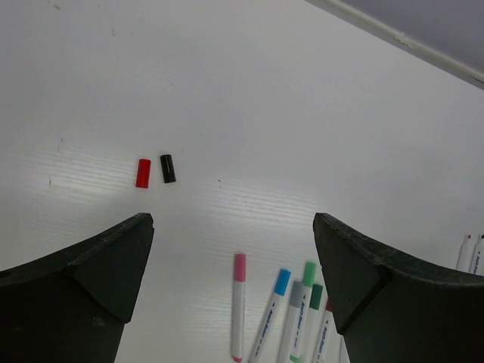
Q1. How far from the tips of my gripper is the green cap located at (314, 302)? Round it. Answer in a sentence.
A1. The green cap located at (314, 302) is located 28 cm from the end effector's fingertips.

